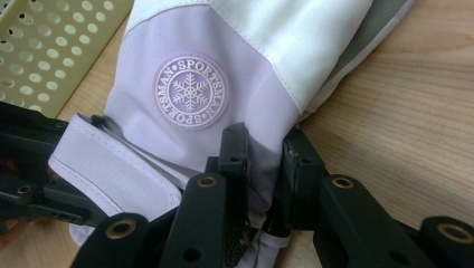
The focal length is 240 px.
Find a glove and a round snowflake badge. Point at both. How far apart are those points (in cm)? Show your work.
Glove: pixel (227, 63), depth: about 9.0 cm
Round snowflake badge: pixel (190, 83), depth: about 9.0 cm
Difference in the image plane: about 1.6 cm
Depth difference = 9.0 - 9.0 = 0.0 cm
Distance = sqrt(difference in the image plane^2 + depth difference^2) = sqrt(1.6^2 + 0.0^2) = 1.6 cm
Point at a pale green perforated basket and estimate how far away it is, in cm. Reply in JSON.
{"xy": [56, 31], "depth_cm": 23.8}
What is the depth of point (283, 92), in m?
0.088
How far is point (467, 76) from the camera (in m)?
0.109
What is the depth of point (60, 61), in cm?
25.1
